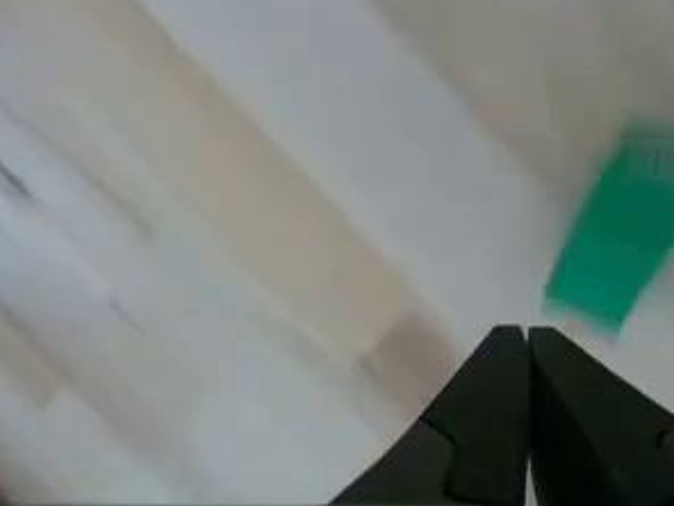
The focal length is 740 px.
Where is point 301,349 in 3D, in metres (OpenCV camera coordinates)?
(-0.008, 0.026, 0.201)

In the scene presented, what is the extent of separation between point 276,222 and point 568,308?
0.075 metres

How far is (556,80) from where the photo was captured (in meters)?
0.138

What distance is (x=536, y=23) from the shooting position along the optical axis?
0.136 m

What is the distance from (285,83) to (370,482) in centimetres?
12.2

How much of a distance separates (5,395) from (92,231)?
0.302 feet

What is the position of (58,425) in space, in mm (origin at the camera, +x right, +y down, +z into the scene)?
(-93, 58, 272)

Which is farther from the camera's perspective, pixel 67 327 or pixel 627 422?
pixel 67 327

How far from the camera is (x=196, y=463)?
0.799 feet

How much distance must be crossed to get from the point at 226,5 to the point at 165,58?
0.024 meters

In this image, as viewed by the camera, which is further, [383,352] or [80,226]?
[80,226]

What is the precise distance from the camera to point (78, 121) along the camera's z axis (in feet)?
0.681

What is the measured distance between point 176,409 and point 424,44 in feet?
0.466

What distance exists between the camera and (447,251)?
6.55 inches

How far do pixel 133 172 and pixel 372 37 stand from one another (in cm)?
8.2

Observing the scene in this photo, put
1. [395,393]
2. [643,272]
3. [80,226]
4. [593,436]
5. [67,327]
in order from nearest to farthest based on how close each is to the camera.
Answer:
[593,436]
[643,272]
[395,393]
[80,226]
[67,327]

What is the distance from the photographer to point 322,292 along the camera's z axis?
7.48 inches

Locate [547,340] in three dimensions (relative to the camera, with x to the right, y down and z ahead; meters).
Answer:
(0.028, 0.012, 0.096)

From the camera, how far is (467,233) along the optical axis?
6.39 inches

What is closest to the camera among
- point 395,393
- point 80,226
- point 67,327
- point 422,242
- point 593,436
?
point 593,436

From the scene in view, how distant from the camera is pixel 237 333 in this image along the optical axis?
21.1cm

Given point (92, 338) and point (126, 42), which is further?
point (92, 338)

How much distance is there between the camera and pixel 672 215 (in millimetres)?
134
